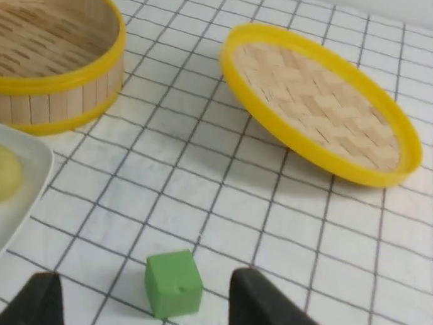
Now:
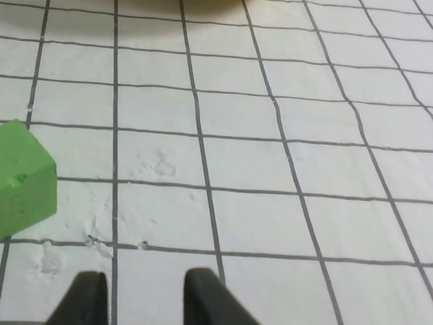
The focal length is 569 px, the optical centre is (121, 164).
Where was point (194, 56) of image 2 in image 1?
[327, 223]
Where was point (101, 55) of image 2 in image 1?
[259, 205]
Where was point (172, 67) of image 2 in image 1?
[308, 228]
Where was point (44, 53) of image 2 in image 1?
[221, 194]
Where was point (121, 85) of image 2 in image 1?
[265, 232]
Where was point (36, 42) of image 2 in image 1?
[218, 184]
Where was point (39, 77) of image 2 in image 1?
[212, 212]
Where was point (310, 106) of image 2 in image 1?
[402, 290]
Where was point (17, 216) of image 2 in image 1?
[174, 308]
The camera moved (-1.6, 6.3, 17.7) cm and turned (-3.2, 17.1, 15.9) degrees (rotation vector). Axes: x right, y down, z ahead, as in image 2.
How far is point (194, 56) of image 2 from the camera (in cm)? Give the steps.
Same point in image 1: (327, 223)
Lens distortion: small
Without the rotation = (327, 223) rotated by (3.2, -17.1, -15.9) degrees = (154, 156)
Disparity in y = 156 − 56 = 100 px
Pixels from centre = 156 − 164 = -8 px
Depth = (focal length × move down − pixels from centre × move ahead) / disparity = (569 × 6.3 − (-8) × 17.7) / 100 = (3584.7 − (-141.6)) / 100 = 3726.3 / 100 = 37.3 cm
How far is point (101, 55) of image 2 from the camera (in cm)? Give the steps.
Same point in image 1: (259, 205)
Lens distortion: small
Without the rotation = (259, 205) rotated by (3.2, -17.1, -15.9) degrees = (90, 158)
Disparity in y = 158 − 55 = 103 px
Pixels from centre = 158 − 164 = -6 px
Depth = (focal length × move down − pixels from centre × move ahead) / disparity = (569 × 6.3 − (-6) × 17.7) / 103 = (3584.7 − (-106.2)) / 103 = 3690.9 / 103 = 35.8 cm
